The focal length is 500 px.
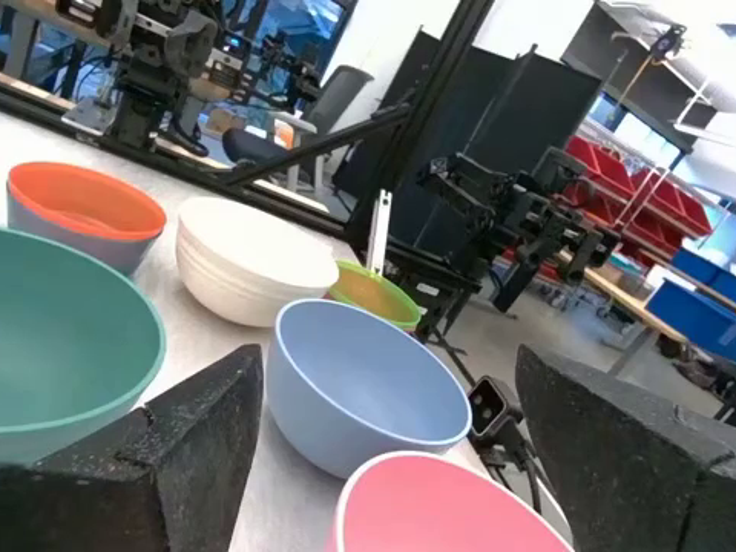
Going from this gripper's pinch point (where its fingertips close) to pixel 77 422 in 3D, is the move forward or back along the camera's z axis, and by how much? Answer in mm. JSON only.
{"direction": "forward", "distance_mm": 73}

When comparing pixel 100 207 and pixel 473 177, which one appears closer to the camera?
pixel 100 207

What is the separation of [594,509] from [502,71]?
3.630m

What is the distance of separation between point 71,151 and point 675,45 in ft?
17.227

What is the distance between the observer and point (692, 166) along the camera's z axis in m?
4.595

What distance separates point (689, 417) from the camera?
0.240ft

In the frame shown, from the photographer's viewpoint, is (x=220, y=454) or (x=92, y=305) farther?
(x=92, y=305)

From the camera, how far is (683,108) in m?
4.581

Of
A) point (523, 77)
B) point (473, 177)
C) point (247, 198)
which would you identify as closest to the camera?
point (247, 198)

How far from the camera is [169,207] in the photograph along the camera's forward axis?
58.7 cm

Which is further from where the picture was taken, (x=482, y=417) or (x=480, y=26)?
(x=480, y=26)

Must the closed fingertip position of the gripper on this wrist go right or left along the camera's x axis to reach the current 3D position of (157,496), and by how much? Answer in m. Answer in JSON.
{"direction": "left", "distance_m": 0.030}

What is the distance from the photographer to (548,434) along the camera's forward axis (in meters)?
0.094

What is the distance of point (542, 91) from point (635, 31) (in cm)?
219.4

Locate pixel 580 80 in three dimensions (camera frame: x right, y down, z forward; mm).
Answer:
(1312, -1211, 3131)

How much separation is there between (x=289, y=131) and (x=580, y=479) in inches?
114.86

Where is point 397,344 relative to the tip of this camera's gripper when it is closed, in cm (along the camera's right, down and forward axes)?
(1.9, 3.6, 30.0)

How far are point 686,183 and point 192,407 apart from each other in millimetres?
5490

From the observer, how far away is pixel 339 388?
1.299 feet

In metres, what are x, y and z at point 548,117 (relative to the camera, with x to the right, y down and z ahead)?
(1.146, -1.013, 3.221)

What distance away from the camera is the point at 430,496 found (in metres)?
0.272

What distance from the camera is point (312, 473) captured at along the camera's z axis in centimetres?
31.6

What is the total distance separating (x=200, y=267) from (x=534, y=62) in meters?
3.314

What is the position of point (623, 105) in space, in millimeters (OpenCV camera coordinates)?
(2337, -1568, 4647)

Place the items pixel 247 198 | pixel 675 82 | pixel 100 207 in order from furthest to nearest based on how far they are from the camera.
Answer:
pixel 675 82, pixel 247 198, pixel 100 207

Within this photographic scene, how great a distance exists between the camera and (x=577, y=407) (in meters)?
0.085

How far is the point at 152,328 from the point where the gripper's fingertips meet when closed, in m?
0.191
